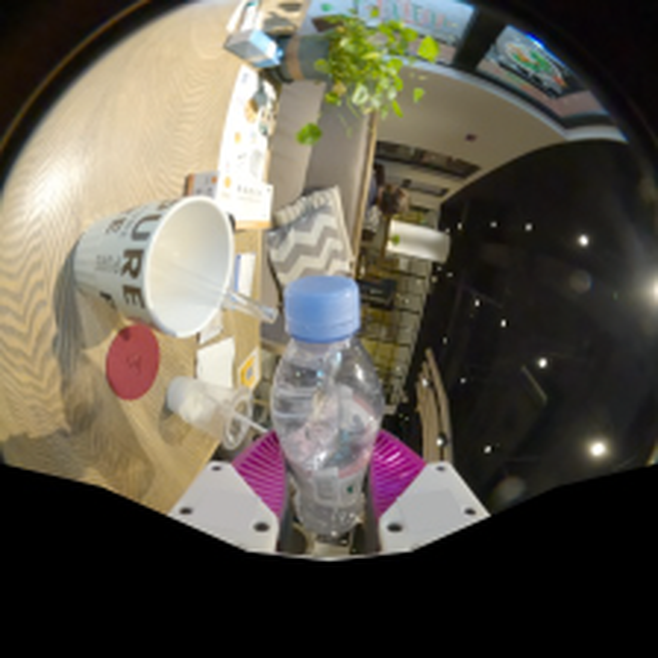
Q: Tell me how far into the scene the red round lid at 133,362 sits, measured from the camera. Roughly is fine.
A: 22 centimeters.
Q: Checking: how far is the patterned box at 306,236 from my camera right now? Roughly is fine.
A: 108 centimeters.
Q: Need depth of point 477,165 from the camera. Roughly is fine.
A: 257 centimeters.
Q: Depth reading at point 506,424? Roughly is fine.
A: 247 centimeters.
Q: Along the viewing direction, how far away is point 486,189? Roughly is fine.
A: 316 centimeters.
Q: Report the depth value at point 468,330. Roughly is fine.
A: 424 centimeters.
